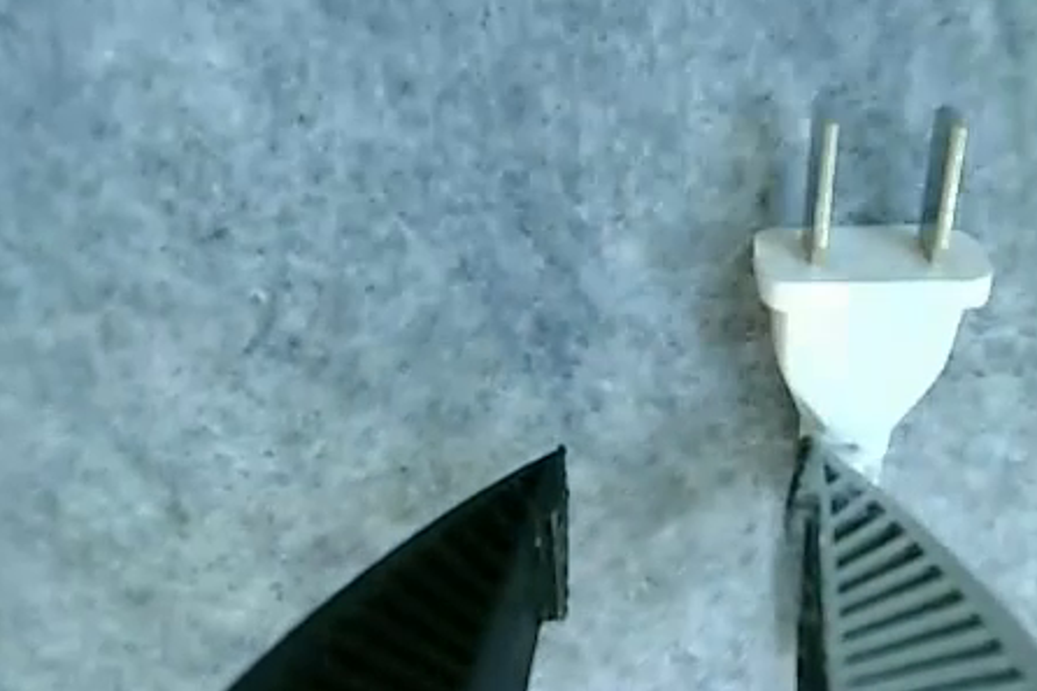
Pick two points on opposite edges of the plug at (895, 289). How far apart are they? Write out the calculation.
Real size ≈ 2.4 cm
Edge pixels: (770, 312), (992, 272)
Size in the image = √((992 - 770)² + (312 - 272)²) = 226 px
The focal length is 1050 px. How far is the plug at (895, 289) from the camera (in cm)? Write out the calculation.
Depth = focal length × real size / size in the image = 1050 × 2.4 / 226 = 11.2 cm
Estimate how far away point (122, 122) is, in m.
0.113
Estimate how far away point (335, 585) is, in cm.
14.0
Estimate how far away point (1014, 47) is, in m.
0.109
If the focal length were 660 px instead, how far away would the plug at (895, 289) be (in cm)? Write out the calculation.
Depth = focal length × real size / size in the image = 660 × 2.4 / 226 = 7.0 cm
